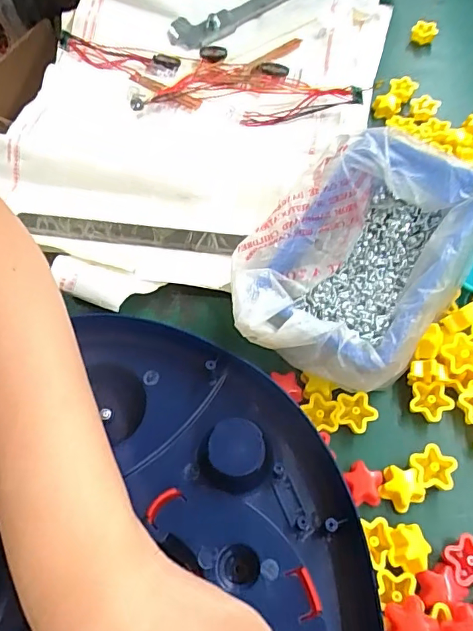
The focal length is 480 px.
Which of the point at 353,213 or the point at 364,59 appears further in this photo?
the point at 364,59

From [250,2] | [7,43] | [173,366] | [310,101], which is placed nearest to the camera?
[173,366]

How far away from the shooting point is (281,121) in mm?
442

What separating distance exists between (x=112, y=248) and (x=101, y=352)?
113 millimetres

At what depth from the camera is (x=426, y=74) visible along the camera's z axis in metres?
0.540

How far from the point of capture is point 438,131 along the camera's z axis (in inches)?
17.86

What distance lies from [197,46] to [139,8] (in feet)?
0.238

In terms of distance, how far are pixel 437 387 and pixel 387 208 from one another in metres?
0.129

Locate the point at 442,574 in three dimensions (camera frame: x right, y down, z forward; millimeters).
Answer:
(112, 141, 264)

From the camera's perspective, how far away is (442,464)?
29.3 cm

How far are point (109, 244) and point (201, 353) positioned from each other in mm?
145

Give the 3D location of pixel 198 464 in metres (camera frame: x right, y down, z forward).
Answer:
(-0.022, 0.087, 0.282)

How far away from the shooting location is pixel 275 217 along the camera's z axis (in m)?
0.323

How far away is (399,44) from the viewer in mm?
561

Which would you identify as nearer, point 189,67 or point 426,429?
point 426,429

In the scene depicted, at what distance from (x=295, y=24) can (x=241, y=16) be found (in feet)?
0.237

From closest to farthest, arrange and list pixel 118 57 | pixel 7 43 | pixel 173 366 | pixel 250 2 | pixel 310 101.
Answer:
pixel 173 366, pixel 310 101, pixel 118 57, pixel 250 2, pixel 7 43

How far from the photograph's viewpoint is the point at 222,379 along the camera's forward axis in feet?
0.991

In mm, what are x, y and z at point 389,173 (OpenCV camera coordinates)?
(103, -96, 326)

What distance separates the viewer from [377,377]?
0.288m

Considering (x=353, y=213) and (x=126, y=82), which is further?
(x=126, y=82)

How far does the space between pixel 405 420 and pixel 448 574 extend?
0.308ft

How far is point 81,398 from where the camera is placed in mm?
230
